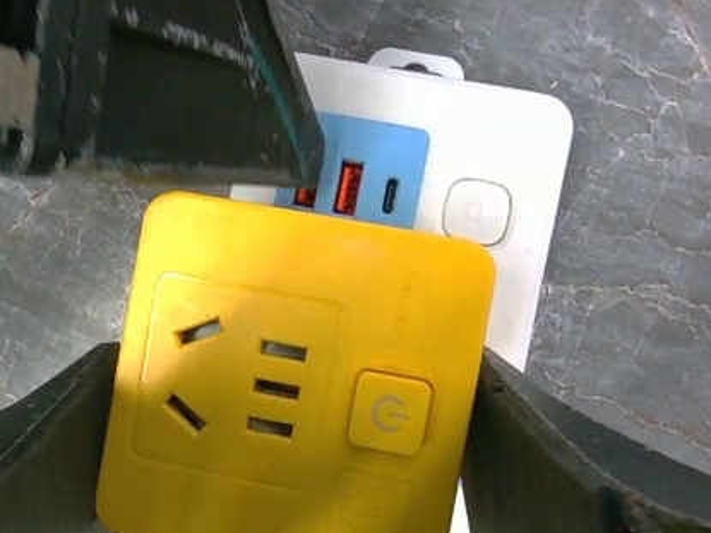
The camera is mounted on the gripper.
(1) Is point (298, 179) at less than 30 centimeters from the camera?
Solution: yes
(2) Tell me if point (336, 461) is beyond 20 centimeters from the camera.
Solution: no
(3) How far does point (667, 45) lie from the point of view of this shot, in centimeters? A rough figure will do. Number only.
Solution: 21
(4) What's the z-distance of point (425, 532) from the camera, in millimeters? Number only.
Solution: 121
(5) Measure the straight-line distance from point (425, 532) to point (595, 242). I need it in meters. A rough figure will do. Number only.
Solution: 0.11
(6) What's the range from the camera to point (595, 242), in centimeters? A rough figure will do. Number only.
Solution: 21
